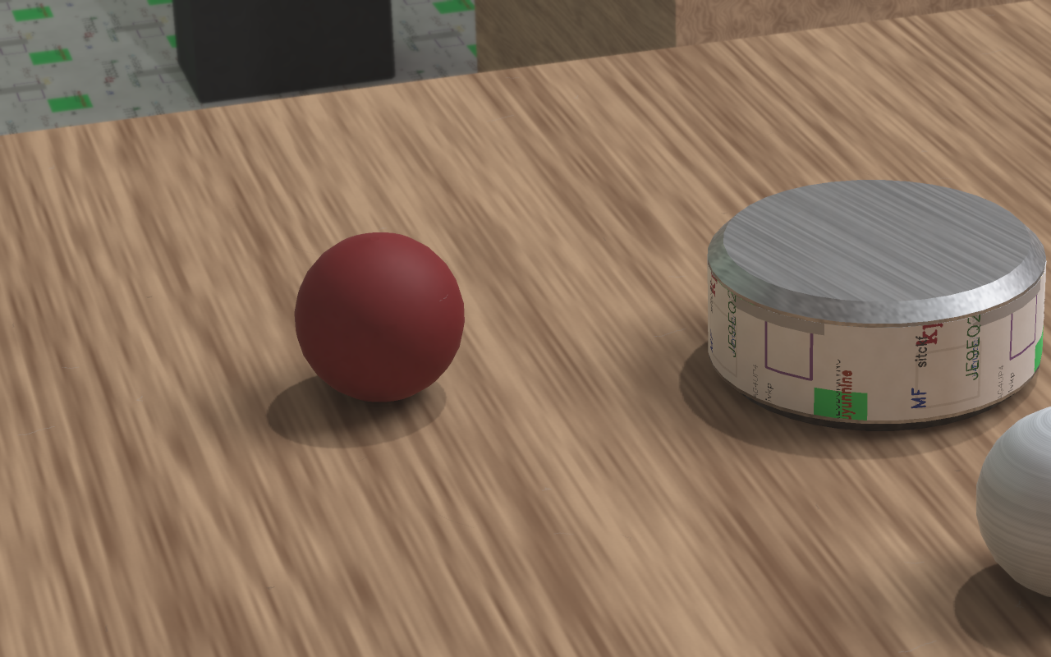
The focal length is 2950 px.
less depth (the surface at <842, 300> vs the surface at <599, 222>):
surface at <842, 300>
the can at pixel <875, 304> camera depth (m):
0.709
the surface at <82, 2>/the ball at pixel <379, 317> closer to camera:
ball at pixel <379, 317>
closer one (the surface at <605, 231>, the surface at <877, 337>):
surface at <877, 337>
